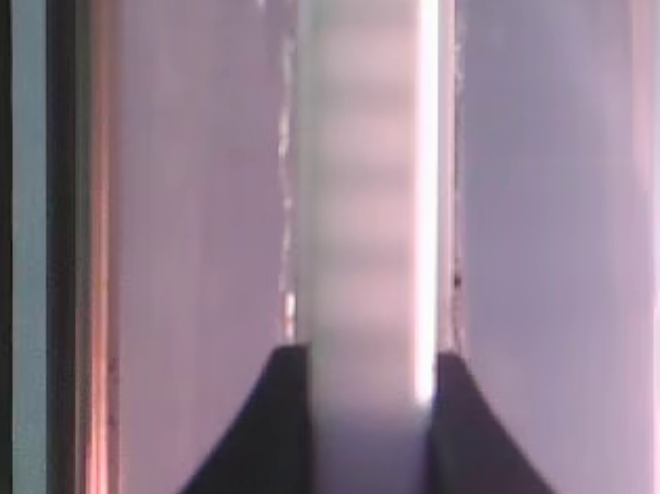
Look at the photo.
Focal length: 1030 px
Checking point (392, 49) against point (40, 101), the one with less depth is point (392, 49).
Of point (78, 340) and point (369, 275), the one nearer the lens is point (369, 275).
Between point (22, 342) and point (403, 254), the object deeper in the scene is point (22, 342).
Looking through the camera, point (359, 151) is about 10 cm away.
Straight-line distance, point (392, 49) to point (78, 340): 21 cm.
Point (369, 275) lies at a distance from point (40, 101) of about 22 cm.
